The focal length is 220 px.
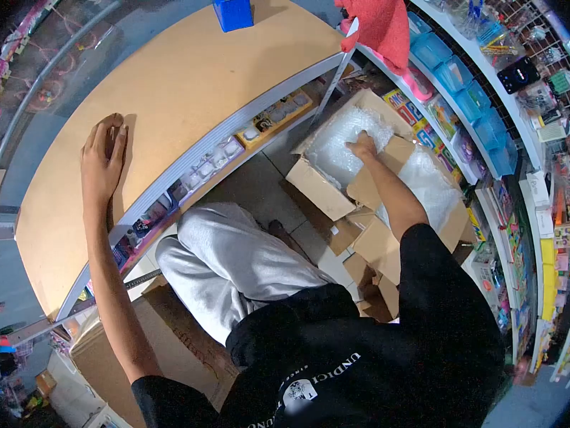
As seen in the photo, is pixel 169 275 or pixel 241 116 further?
pixel 169 275

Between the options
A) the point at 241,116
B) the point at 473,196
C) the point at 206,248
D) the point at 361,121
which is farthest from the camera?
the point at 473,196

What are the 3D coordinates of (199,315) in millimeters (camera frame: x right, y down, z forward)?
(-210, 246, 464)

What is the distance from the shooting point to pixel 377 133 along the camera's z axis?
0.594 meters

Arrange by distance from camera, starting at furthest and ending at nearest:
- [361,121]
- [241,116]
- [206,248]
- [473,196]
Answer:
[473,196], [361,121], [206,248], [241,116]

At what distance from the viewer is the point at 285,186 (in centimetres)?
103.9

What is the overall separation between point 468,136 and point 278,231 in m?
0.975

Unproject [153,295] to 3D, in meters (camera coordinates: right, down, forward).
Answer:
(-0.412, 0.252, 0.560)

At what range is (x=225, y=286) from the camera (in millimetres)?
492

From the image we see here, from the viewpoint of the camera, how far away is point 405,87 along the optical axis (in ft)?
2.158

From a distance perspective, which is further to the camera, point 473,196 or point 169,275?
point 473,196

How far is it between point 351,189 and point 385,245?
0.584 feet

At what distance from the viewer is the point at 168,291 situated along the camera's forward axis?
1.966 ft

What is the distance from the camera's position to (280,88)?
308mm

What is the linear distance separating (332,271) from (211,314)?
72.6 centimetres

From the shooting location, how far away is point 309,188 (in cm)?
59.9

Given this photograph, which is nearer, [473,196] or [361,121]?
[361,121]

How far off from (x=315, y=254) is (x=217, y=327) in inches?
26.59

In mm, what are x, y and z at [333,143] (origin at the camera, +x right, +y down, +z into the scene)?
(149, -215, 636)

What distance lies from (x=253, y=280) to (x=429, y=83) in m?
0.932

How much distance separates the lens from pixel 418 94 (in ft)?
2.190

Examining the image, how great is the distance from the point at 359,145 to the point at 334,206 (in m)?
0.184

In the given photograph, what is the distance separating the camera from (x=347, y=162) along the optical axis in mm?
639
